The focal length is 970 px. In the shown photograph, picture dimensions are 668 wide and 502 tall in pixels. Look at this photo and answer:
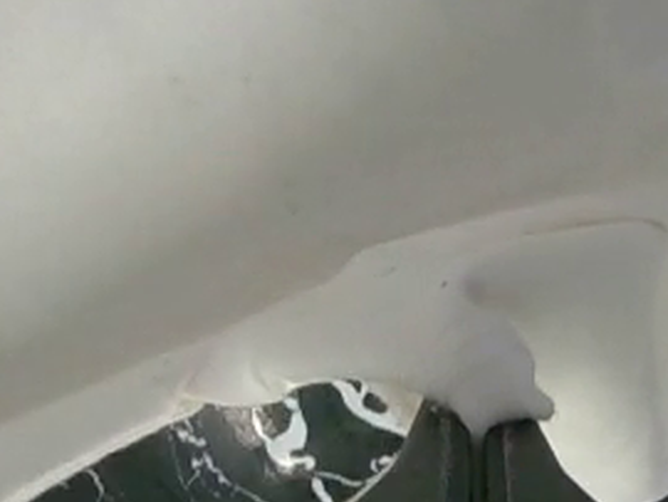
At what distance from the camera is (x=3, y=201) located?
33.4cm

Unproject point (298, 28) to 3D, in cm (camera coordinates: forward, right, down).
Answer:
(28.1, -0.9, -6.3)

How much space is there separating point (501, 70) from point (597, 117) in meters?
0.030

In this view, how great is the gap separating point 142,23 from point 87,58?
0.022 metres

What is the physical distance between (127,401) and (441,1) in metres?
0.187

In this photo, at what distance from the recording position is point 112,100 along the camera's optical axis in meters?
0.306

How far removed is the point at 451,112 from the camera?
0.280m

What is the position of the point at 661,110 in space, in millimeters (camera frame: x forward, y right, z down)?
(262, 92, -40)

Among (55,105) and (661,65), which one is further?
(55,105)

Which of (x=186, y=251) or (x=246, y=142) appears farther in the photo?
(x=186, y=251)

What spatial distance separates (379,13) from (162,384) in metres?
0.157

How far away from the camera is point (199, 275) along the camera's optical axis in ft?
1.081

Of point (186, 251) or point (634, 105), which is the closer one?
point (634, 105)

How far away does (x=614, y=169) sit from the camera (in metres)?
0.274

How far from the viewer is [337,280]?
0.311 m

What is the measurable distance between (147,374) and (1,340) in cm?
5.3

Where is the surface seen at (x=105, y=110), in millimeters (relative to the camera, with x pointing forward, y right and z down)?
(309, -68, -42)

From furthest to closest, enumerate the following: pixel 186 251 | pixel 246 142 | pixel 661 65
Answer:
1. pixel 186 251
2. pixel 246 142
3. pixel 661 65

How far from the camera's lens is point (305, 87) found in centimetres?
28.8

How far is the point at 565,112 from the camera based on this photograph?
0.271 m

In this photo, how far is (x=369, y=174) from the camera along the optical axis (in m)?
0.296

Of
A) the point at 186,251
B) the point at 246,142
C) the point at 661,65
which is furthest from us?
the point at 186,251

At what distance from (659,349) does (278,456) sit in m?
0.152
